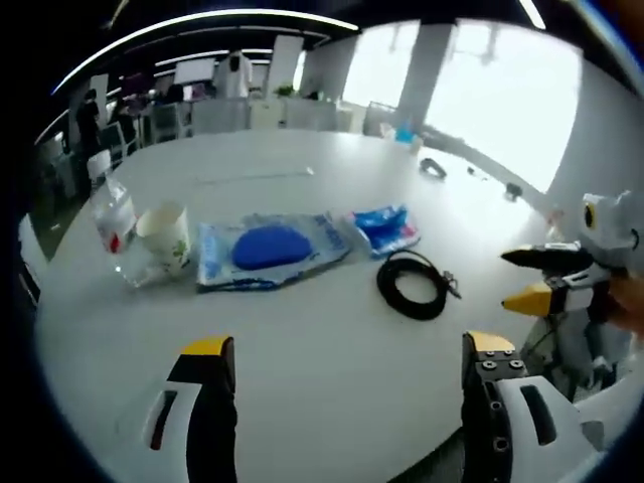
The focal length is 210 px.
Operator: the depth at the spot at pixel 282,396?
Robot: Roughly 15.4cm from the viewpoint.
Operator: Is the spot at pixel 364,91 further away from the camera than the spot at pixel 192,269? (Y/N)
Robot: Y
Operator: From where this photo was taken, how far away is the spot at pixel 475,177?
Robot: Somewhere near 107.1cm.
